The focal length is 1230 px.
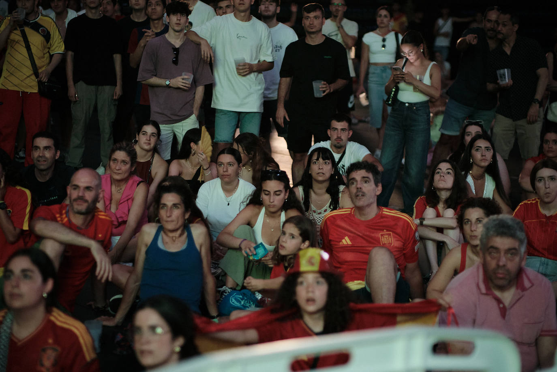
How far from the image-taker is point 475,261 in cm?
780

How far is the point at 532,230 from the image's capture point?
948 cm

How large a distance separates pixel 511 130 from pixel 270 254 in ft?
19.3

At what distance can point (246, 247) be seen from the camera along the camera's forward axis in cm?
886

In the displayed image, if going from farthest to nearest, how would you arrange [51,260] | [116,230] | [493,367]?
[116,230] → [51,260] → [493,367]

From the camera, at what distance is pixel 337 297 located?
6027mm

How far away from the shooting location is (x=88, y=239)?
7.33 m

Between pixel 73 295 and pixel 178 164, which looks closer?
pixel 73 295

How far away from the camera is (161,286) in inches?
311

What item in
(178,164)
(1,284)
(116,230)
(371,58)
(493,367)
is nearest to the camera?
(493,367)

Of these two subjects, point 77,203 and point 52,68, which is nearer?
point 77,203

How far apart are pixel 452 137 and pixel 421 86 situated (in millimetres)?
2053

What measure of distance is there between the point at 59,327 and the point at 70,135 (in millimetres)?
10435

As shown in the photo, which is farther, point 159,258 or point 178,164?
point 178,164

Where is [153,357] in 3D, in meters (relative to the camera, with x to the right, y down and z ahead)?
(-0.49, 0.67, 4.80)

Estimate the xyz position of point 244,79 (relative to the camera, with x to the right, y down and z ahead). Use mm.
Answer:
(-356, -1118, 12961)

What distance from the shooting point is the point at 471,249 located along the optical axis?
791 centimetres

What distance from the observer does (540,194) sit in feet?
31.2

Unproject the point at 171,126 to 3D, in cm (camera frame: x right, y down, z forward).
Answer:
(-111, -62, 1286)

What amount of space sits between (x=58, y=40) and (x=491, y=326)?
28.0ft

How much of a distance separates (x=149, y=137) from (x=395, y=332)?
828cm

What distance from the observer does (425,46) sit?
12.8 metres

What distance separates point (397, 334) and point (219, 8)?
11.9 m
